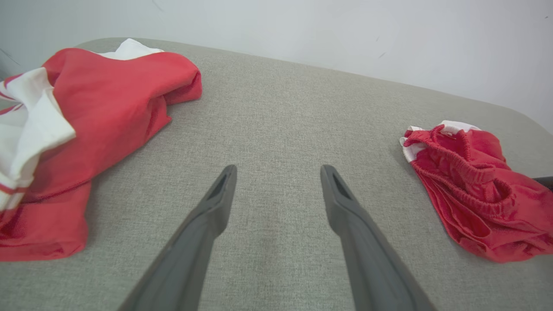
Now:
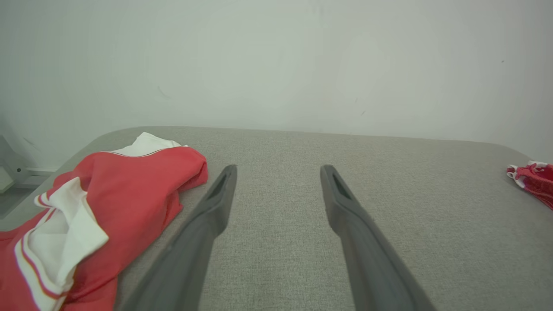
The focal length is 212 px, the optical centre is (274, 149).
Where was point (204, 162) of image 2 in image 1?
[197, 73]
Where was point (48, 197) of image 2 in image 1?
[5, 84]
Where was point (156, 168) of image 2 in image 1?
[140, 71]
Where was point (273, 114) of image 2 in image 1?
[280, 44]
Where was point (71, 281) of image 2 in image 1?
[29, 177]
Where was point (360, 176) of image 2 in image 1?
[372, 115]
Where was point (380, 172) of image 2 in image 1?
[394, 114]
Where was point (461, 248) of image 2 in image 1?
hidden
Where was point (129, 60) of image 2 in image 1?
out of view
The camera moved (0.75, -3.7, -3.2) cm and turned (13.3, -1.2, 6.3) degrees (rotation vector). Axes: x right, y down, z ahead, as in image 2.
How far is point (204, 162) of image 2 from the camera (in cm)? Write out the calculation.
Match in image 1: (197, 73)
Lens distortion: small
Corrected for the turn = (197, 73) rotated by (-13.3, 1.2, -6.3) degrees = (201, 133)
Parallax in y = 133 - 162 = -29 px
Pixels from centre = 133 - 149 = -16 px
Depth = (focal length * move down - pixels from centre * move ahead) / parallax = (212 * (-3.7) - (-16) * (-3.2)) / (-29) = (-784.4 - 51.2) / (-29) = -835.6 / (-29) = 28.8 cm
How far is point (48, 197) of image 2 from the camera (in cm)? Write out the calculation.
Match in image 1: (5, 84)
Lens distortion: too large to triangulate
Estimated depth ~ 19.7 cm
